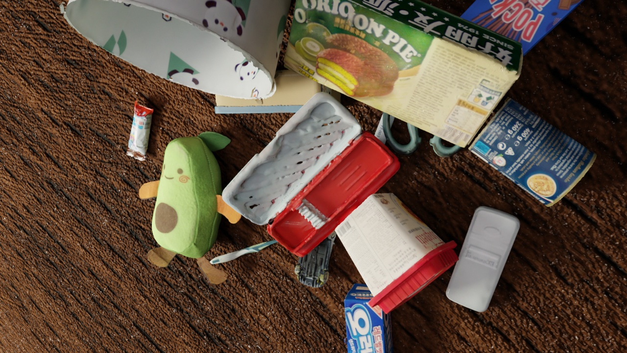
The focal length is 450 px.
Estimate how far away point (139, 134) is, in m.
0.764
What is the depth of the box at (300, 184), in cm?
59.6
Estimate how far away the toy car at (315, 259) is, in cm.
66.6
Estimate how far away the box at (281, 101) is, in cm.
62.6
